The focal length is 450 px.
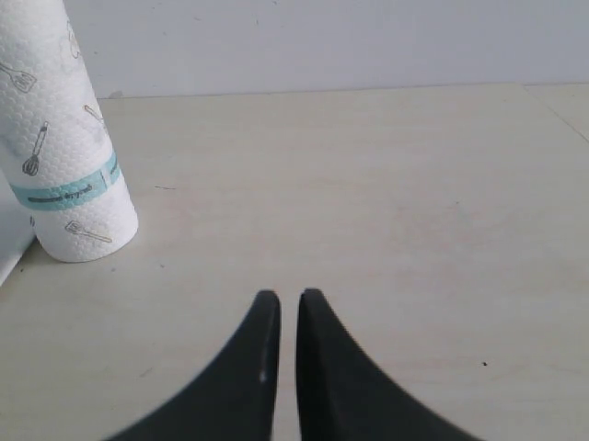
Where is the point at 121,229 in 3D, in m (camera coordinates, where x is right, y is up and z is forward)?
(-0.146, -0.024, 0.390)

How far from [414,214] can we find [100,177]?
10.71 inches

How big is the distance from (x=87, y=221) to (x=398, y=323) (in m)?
0.251

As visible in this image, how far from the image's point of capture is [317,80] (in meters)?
0.661

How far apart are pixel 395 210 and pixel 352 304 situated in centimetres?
12.4

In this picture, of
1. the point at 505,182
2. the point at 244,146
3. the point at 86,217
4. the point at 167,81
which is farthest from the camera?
the point at 167,81

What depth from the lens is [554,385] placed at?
0.911 ft

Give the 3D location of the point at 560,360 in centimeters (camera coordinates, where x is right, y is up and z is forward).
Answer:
(17.1, -10.2, 29.2)

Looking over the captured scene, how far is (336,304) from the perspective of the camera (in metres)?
0.335

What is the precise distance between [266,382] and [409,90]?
638mm

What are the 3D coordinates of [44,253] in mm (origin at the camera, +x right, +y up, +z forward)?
(-214, -45, 395)

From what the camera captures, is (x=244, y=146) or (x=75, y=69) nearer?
(x=75, y=69)

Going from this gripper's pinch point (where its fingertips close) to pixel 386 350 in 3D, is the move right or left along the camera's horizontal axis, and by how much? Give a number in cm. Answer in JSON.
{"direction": "right", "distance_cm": 6.2}

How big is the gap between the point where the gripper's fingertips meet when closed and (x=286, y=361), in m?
0.194

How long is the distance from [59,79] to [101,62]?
37.5 cm

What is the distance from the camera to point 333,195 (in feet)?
1.476

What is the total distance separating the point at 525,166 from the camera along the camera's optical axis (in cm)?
47.9

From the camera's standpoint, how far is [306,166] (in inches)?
19.59

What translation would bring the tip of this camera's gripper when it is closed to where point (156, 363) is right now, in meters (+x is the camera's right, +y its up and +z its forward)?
(-0.089, -0.075, 0.180)

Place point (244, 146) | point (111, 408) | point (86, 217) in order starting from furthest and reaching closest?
point (244, 146)
point (86, 217)
point (111, 408)

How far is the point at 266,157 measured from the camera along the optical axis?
518mm

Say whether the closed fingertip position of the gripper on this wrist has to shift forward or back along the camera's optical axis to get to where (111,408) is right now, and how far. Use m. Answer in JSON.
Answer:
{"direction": "forward", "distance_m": 0.156}

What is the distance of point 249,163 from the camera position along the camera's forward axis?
19.91 inches

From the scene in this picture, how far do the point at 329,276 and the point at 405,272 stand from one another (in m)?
0.060

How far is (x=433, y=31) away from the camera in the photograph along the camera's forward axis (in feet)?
2.026

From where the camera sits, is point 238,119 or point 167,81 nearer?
point 238,119
